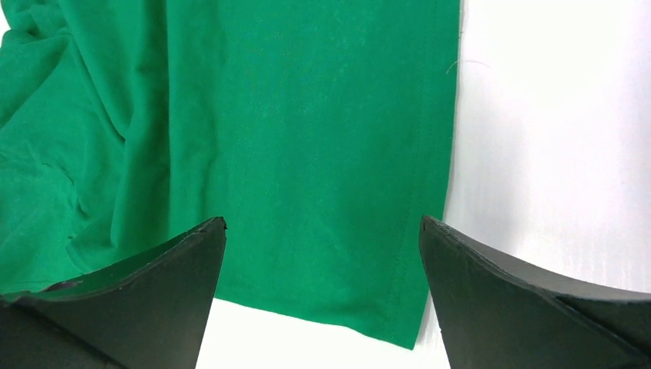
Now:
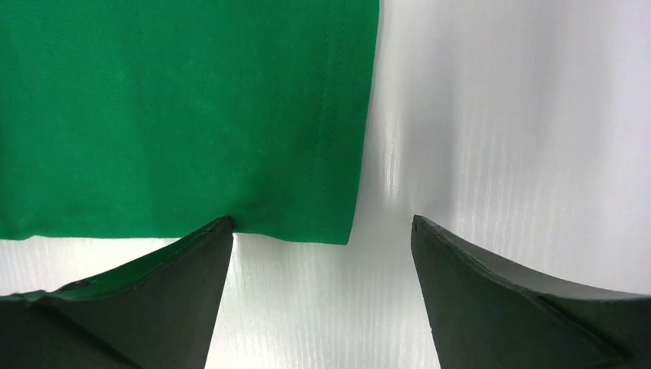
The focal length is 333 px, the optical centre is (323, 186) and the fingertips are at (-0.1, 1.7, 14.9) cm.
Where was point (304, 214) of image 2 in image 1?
[381, 317]
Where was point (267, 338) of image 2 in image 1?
out of view
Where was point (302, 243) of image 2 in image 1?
[377, 340]
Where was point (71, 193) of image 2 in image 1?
[234, 271]
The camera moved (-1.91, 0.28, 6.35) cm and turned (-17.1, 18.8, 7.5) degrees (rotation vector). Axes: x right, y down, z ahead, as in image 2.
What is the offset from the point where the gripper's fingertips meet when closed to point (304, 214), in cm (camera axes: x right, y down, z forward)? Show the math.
Match in image 1: (381, 317)
Lens distortion: small
Without the rotation = (381, 317) rotated by (17.1, -18.8, -7.5) degrees = (279, 209)
Shift in x = 279 - 304 = -25 px
Pixels from centre = 279 - 323 = -44 px
Depth = (focal length × move right - pixels from centre × move ahead) / shift = (333 × (-1.91) - (-44) × 6.35) / (-25) = (-636.03 - (-279.4)) / (-25) = -356.63 / (-25) = 14.3 cm
Right of the camera = (x - centre x) × depth / focal length = (304 - 323) × 14.3 / 333 = -0.8 cm
Down from the camera = (y - centre y) × depth / focal length = (214 - 186) × 14.3 / 333 = 1.2 cm
Offset = (right, down, depth) - fingertips = (-0.8, 1.2, 14.3) - (-0.1, 1.7, 14.9) = (-0.7, -0.5, -0.6) cm
Between the fingers? yes
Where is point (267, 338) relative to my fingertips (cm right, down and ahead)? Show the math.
Match in image 1: out of view, so can't triangulate
Depth ≈ 17.0 cm
Right of the camera = (x - centre x) × depth / focal length = (267 - 323) × 17.0 / 333 = -2.9 cm
Down from the camera = (y - centre y) × depth / focal length = (338 - 186) × 17.0 / 333 = 7.8 cm
Offset = (right, down, depth) - fingertips = (-2.9, 7.8, 17.0) - (-0.1, 1.7, 14.9) = (-2.8, 6.1, 2.1) cm
Between the fingers? no
